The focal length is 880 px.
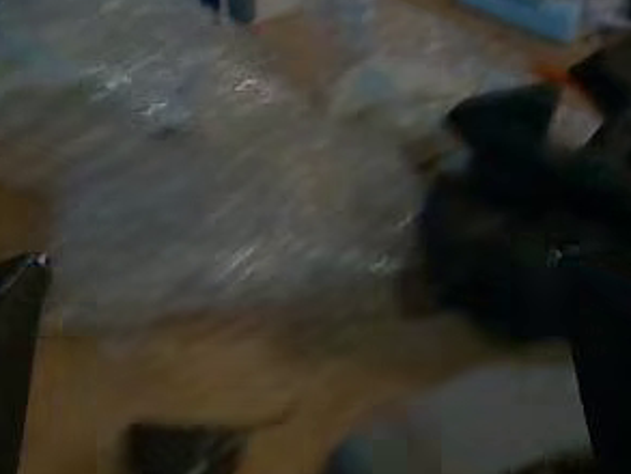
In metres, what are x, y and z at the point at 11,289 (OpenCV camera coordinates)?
(-0.032, 0.006, 0.091)

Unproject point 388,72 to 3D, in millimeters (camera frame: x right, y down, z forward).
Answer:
(30, -68, 356)

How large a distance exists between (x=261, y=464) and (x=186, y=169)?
0.305 ft

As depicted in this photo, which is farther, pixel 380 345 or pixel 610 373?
pixel 380 345

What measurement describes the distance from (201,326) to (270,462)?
1.91 inches

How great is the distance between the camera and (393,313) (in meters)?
0.281

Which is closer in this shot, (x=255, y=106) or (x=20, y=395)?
(x=20, y=395)

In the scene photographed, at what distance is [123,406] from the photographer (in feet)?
0.821

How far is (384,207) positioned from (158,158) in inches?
2.94

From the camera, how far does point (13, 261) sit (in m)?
0.098

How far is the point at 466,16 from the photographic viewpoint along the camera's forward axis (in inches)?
21.97

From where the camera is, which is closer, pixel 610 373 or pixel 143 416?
pixel 610 373

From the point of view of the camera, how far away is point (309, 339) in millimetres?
272

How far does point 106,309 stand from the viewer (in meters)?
0.255

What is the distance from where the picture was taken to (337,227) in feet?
0.917

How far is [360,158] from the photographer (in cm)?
29.5

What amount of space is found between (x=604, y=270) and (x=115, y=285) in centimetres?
17.9

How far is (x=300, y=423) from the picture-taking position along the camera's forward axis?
0.253 meters

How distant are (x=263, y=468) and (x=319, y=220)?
0.258 feet

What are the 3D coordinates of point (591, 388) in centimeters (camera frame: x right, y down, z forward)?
(3.0, 1.6, 10.1)

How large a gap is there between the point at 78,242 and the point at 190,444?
0.223ft
